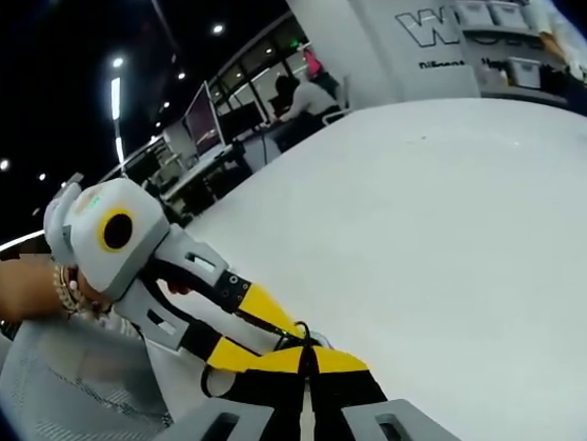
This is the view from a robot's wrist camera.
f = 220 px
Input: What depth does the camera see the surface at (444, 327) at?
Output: 11.1 centimetres
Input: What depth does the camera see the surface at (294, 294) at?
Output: 20.3 centimetres
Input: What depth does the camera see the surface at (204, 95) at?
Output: 60.1 centimetres
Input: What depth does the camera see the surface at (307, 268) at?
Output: 22.4 centimetres
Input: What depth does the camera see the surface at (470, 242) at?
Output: 15.2 centimetres
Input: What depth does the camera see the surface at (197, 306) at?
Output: 25.1 centimetres
